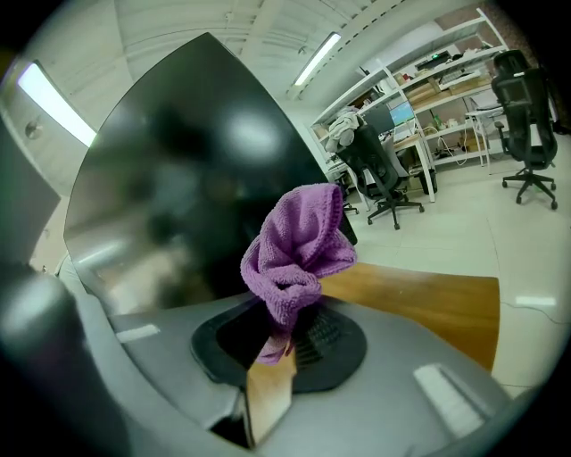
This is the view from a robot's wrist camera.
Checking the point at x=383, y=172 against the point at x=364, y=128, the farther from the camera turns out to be the point at x=383, y=172.
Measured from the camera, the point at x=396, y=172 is 94 cm away.
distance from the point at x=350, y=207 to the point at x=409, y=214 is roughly 98 cm
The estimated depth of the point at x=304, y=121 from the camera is 247 cm.
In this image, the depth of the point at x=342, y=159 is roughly 122 cm.
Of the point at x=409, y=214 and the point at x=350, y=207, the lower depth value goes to the point at x=409, y=214.
